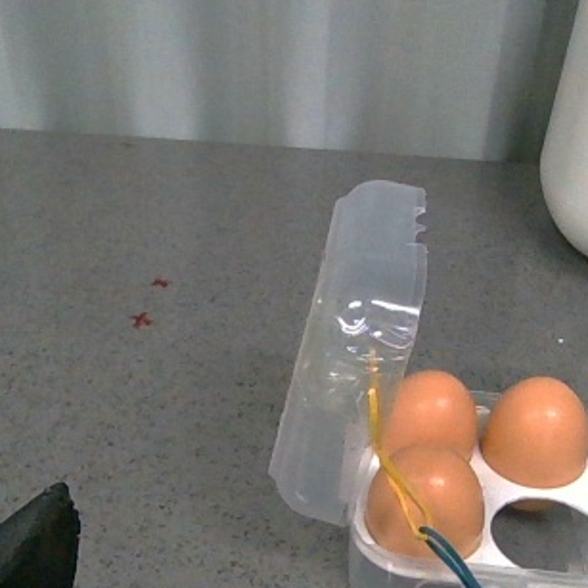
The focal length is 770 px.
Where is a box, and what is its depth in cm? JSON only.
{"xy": [349, 330], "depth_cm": 22.2}
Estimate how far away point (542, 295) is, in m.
0.500
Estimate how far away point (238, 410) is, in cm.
37.7
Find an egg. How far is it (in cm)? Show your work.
Location: (537, 435)
Endpoints: (524, 485), (554, 380)
Size in the image = √((554 - 524)² + (485 - 380)²) = 109 px
Physical size ≈ 4.4 cm
Distance from the camera = focal length · physical size / size in the image = 770 · 4.4 / 109 = 31.1 cm
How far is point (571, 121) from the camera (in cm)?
51.2
